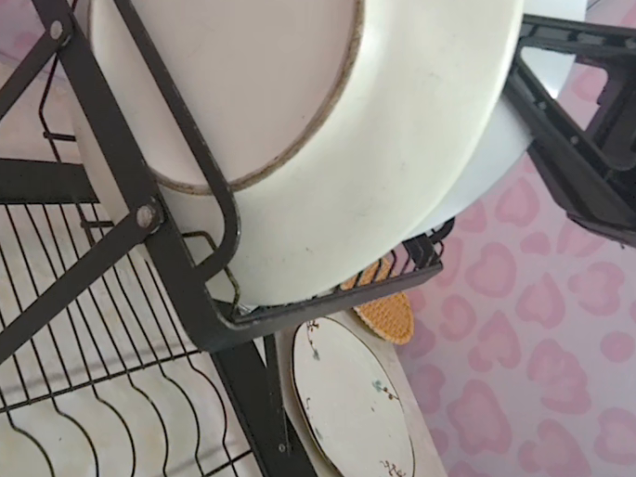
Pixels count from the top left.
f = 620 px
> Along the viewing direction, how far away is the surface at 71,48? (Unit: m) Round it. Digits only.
0.25
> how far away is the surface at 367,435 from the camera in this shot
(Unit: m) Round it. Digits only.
0.73
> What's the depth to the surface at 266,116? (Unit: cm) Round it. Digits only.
22
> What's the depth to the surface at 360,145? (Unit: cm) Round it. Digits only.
21
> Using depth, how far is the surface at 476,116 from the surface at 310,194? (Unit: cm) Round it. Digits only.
6
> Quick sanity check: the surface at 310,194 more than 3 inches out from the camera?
Yes
